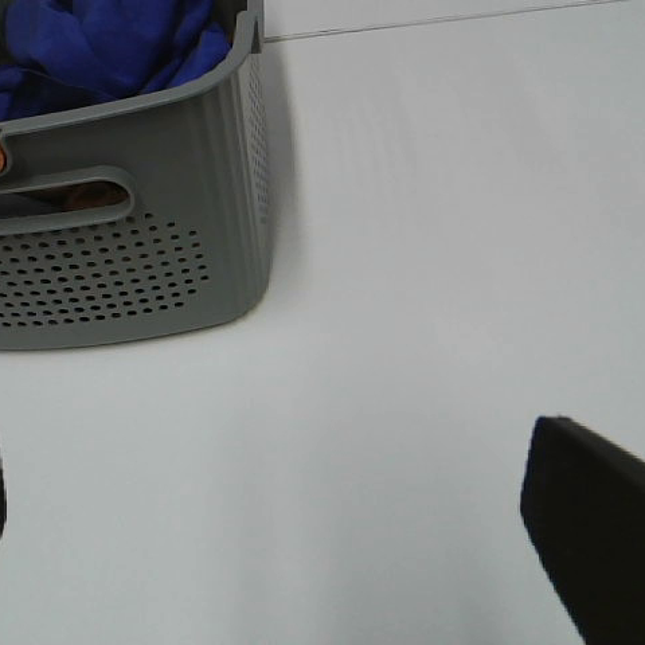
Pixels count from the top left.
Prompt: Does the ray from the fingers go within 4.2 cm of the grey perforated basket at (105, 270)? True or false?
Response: false

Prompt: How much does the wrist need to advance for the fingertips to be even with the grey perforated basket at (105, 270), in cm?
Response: 26.8 cm

